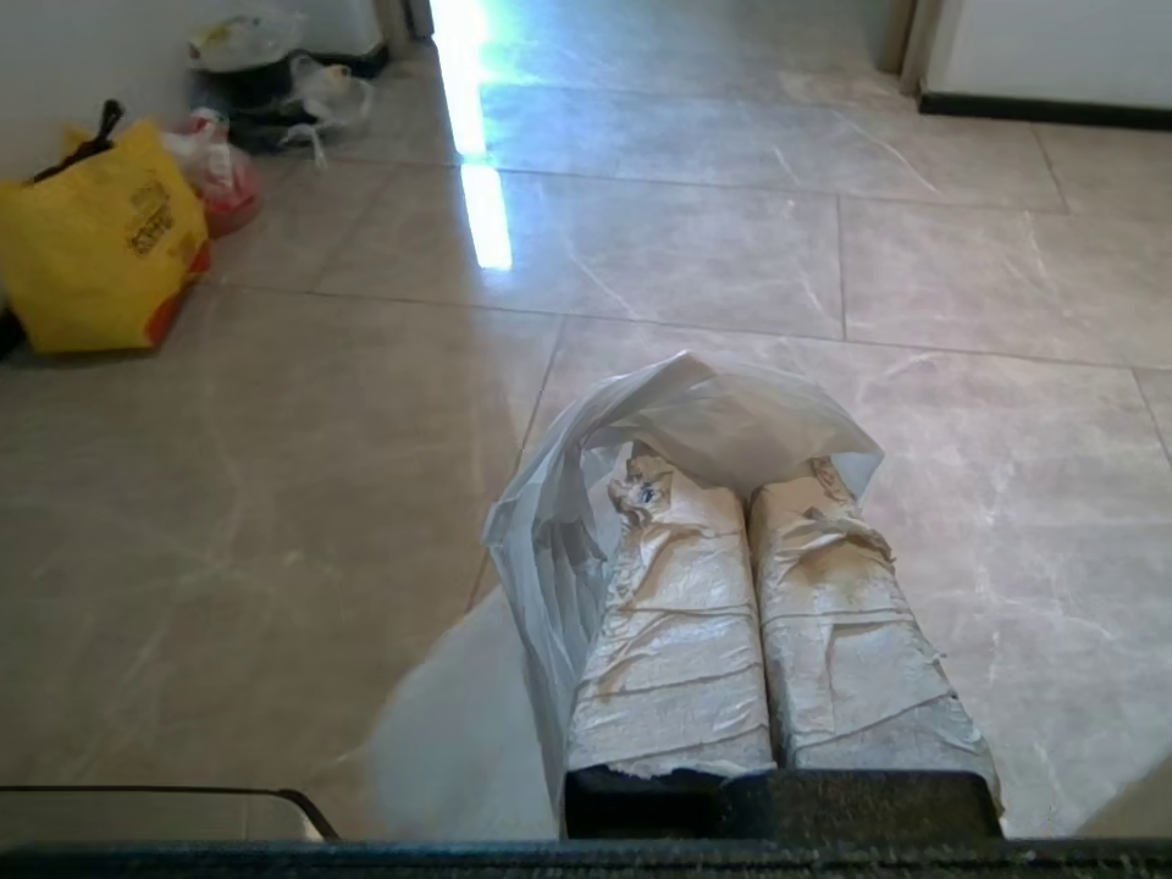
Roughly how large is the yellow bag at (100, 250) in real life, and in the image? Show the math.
Physical size ≈ 27.9 cm
Edges: (6, 287), (203, 211)
Size in pixels = √((203 - 6)² + (287 - 211)²) = 211 px
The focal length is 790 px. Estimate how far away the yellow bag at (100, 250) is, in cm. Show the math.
Depth = focal length · physical size / size in pixels = 790 · 27.9 / 211 = 104.5 cm
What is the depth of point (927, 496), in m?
0.969
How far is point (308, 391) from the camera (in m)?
1.078
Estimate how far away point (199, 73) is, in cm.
144.5
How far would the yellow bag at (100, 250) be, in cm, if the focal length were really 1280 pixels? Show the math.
Depth = focal length · physical size / size in pixels = 1280 · 27.9 / 211 = 169.3 cm
